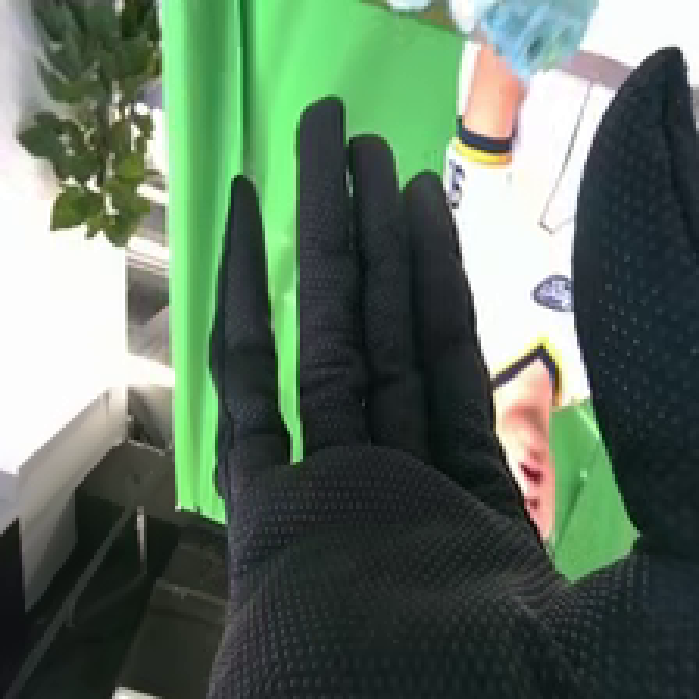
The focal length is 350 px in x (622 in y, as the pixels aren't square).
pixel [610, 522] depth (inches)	50
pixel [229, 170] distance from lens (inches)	40
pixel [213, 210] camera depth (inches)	41
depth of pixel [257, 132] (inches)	39
